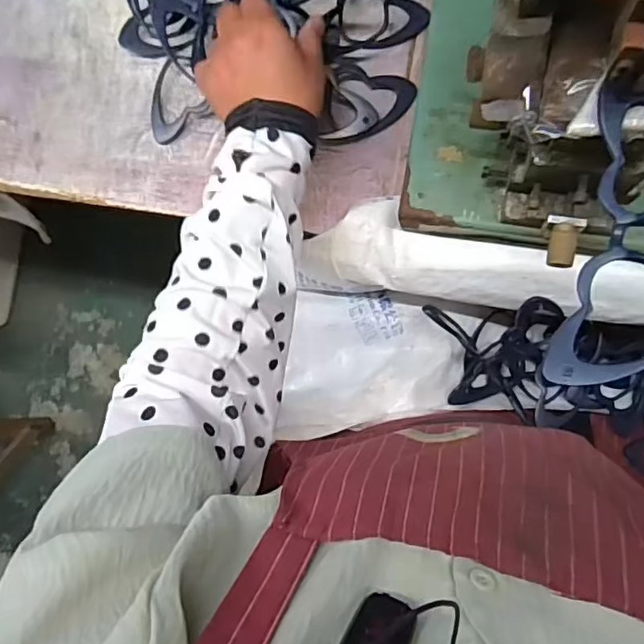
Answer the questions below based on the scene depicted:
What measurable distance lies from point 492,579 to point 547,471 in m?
0.082

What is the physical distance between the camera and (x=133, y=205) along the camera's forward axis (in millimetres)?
535

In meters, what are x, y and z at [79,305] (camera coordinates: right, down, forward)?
(-0.558, -0.036, 1.372)

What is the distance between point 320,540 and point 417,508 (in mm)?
51

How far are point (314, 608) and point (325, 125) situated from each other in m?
0.384

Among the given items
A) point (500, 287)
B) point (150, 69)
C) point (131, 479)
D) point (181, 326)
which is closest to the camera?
point (131, 479)

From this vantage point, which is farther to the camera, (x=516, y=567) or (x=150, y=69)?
(x=150, y=69)

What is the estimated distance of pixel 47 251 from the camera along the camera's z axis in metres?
1.445

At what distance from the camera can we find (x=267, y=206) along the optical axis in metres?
0.384

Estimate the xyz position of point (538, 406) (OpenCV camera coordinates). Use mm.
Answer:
(212, 83, 540)

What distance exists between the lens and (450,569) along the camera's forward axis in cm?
25.4

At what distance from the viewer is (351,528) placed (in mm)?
264

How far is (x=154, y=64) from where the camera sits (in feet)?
1.771

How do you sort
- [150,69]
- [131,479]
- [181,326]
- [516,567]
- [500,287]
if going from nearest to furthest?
[516,567]
[131,479]
[181,326]
[500,287]
[150,69]

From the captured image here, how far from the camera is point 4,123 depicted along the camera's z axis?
22.52 inches

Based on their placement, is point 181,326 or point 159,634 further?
point 181,326

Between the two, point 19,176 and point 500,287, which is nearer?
point 500,287

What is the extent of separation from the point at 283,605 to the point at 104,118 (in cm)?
47.5

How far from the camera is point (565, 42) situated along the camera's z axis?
11.30 inches

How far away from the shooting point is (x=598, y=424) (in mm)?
566

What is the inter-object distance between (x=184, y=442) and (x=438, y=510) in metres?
0.142

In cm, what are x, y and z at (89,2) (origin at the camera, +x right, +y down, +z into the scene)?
(-20.8, -28.8, 55.8)

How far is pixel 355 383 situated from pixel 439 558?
31.8cm
